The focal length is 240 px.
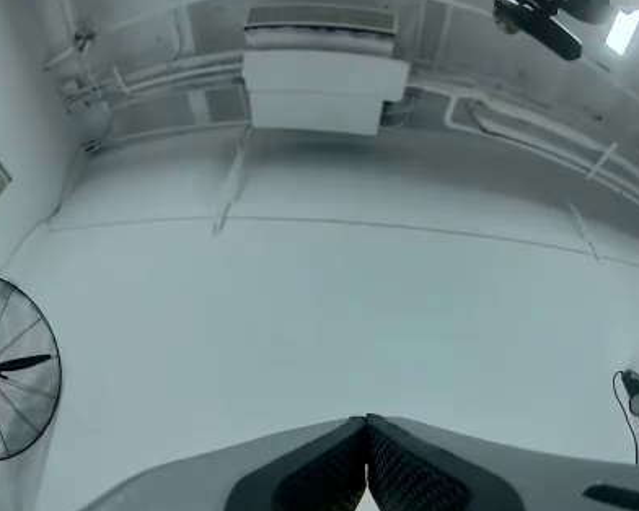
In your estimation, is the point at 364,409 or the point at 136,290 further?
the point at 136,290

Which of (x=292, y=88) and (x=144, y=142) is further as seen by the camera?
(x=144, y=142)

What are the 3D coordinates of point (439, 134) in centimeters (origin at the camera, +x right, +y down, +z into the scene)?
(100.8, -109.9, 193.7)

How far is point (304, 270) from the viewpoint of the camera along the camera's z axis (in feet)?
3.69

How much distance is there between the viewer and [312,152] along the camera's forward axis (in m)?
1.83

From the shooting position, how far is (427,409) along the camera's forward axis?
727mm

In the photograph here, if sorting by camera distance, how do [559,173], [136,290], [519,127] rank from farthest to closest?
1. [559,173]
2. [519,127]
3. [136,290]

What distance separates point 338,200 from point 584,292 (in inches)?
65.45

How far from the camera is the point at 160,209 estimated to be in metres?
1.44

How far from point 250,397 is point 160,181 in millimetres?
1586

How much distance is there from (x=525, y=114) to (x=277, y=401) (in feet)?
6.88

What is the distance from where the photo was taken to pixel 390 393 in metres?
0.78

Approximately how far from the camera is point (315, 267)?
113.4 cm

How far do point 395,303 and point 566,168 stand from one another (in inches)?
106.82

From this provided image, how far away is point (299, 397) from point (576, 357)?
1372 mm

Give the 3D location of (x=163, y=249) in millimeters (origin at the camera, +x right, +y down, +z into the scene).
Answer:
(-824, -49, 1234)

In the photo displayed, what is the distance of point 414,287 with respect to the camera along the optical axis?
1057 mm

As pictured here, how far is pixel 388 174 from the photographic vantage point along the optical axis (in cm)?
163.1

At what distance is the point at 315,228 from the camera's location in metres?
1.29

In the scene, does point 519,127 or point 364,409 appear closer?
point 364,409

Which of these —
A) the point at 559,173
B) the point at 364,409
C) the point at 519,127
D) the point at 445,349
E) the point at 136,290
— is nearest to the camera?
the point at 364,409

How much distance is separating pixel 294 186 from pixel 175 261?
817 millimetres

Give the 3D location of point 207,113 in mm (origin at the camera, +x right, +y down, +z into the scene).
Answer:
(-913, -1163, 1858)
